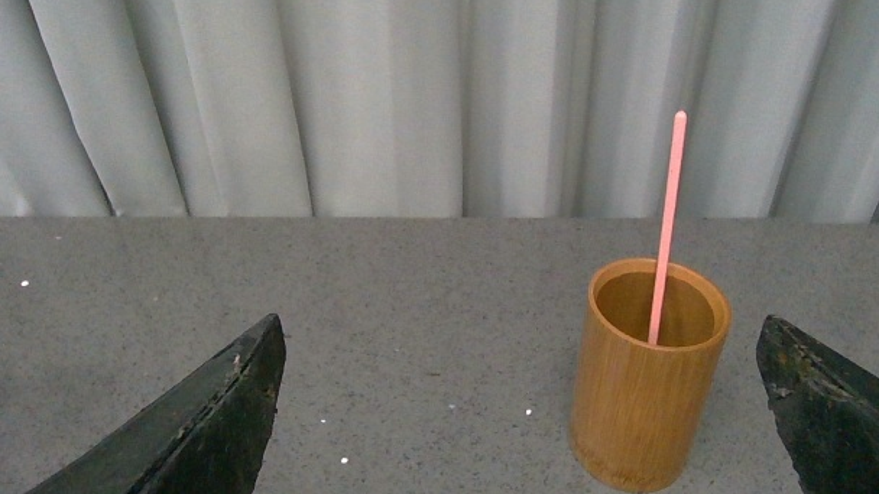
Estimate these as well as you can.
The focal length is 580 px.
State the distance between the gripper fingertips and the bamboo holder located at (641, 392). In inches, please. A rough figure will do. 10
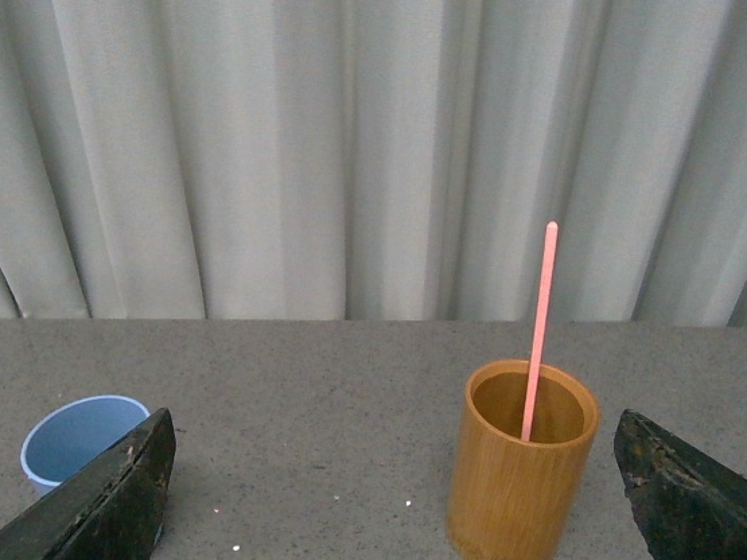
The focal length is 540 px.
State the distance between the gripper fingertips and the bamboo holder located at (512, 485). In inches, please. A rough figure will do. 10
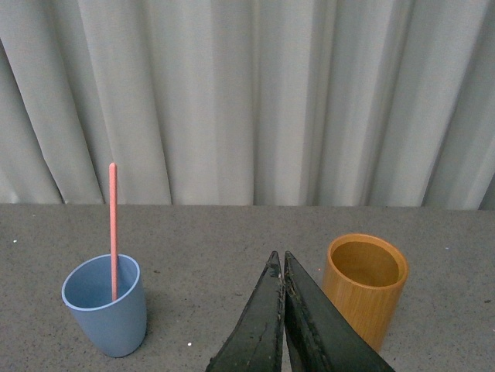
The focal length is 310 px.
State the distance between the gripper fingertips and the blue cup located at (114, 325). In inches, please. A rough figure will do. 11
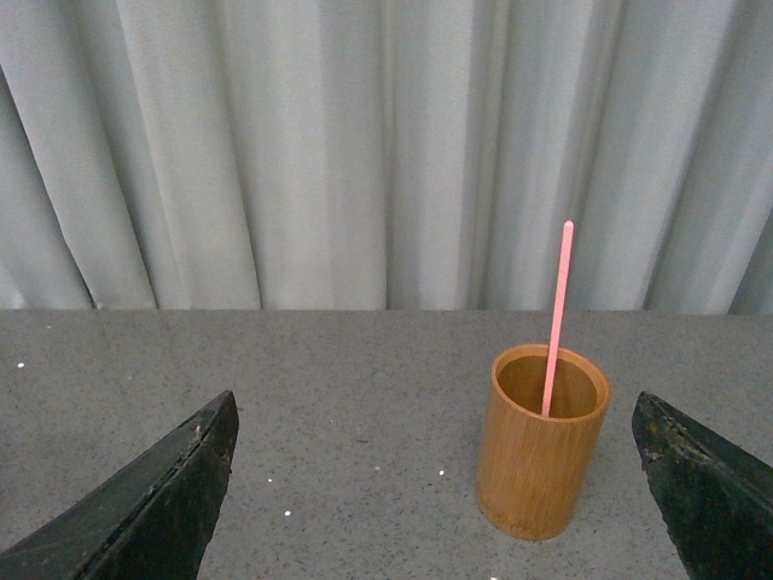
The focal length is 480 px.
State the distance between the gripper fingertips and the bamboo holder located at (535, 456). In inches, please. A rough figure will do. 10
